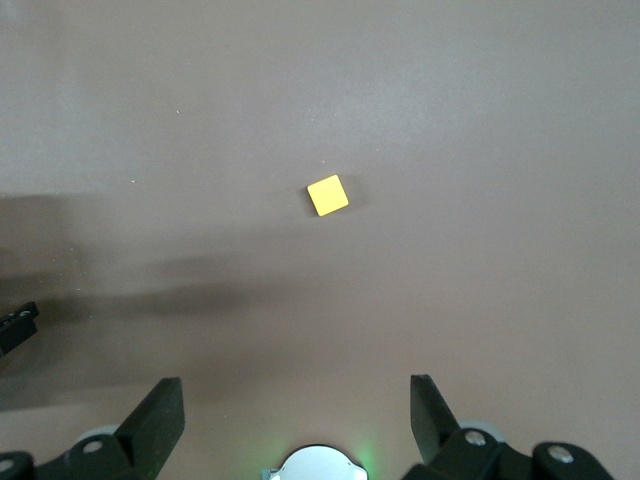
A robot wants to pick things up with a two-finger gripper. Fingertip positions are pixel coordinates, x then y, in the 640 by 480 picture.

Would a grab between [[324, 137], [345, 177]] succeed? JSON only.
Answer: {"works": false, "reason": "slips"}

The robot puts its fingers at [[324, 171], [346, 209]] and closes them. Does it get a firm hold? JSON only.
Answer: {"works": true}

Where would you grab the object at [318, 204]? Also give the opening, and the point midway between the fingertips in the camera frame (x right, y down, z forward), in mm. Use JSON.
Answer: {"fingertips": [[307, 202], [348, 186]], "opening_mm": 71, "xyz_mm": [9, -77, 631]}

